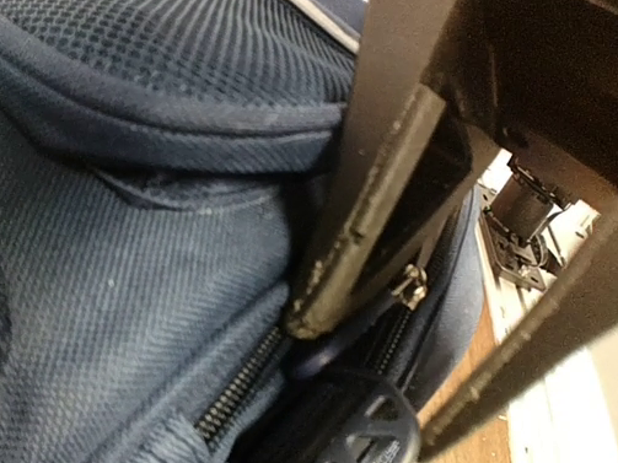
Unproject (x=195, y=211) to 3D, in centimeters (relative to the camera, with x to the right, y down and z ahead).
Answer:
(-1.8, -0.3, 6.4)

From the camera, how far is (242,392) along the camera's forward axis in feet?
0.214

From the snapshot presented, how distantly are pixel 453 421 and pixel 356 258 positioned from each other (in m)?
0.034

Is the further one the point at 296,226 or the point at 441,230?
the point at 441,230

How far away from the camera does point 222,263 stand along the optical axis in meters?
0.065

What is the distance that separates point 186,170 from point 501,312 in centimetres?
34.3

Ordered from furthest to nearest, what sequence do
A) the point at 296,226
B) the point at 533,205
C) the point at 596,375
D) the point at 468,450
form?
the point at 533,205 → the point at 596,375 → the point at 468,450 → the point at 296,226

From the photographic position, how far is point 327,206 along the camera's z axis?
7.6 centimetres

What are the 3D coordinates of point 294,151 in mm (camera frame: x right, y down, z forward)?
(-3, -14, 71)

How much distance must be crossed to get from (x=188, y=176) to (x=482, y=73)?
6.1cm

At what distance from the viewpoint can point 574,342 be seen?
0.166ft

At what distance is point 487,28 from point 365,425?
77mm

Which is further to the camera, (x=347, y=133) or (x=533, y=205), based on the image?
(x=533, y=205)

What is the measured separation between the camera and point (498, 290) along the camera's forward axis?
36.0cm

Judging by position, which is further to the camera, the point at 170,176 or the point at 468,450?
the point at 468,450

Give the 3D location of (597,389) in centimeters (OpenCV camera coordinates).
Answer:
(27.0, 14.1, 30.0)

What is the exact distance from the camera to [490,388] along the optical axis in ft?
0.192

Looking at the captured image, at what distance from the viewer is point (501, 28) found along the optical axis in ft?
0.222

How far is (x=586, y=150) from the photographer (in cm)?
7.6

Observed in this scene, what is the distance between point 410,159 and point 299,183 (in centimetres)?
2.2

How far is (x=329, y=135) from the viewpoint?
74 millimetres

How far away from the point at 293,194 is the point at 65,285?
0.144 feet

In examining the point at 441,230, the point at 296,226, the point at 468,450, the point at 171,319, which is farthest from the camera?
the point at 468,450
